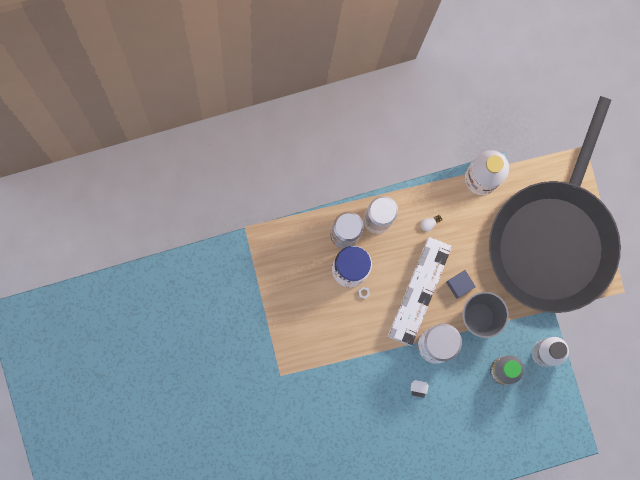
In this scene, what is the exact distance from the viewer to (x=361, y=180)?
12.351 feet

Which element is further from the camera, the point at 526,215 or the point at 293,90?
the point at 293,90

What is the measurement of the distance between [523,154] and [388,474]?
109.9 cm

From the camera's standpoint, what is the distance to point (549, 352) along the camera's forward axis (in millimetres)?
2856

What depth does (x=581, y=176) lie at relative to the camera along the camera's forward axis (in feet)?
9.743

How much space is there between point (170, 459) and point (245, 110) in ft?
3.577

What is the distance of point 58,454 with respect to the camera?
292.7cm

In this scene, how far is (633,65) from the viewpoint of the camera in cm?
381.8

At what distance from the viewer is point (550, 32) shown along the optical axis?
150.34 inches

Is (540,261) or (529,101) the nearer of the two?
(540,261)

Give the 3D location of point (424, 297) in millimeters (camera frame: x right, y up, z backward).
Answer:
(188, -103, -2945)

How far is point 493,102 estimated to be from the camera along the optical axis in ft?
12.453

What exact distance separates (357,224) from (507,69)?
1083mm

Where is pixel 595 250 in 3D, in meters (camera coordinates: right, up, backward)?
(0.504, -0.019, -2.999)

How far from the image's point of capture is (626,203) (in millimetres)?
3782

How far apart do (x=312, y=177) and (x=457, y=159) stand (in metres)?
0.337
